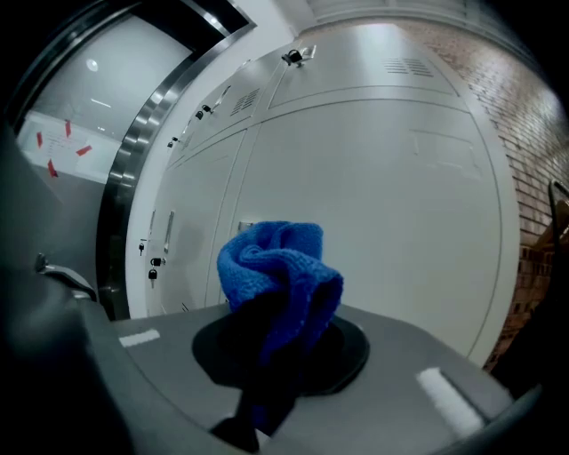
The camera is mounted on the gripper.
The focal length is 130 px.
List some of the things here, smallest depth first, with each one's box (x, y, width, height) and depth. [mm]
white metal locker: [156, 132, 88, 181]; 219 mm
white metal locker: [167, 116, 32, 53]; 389 mm

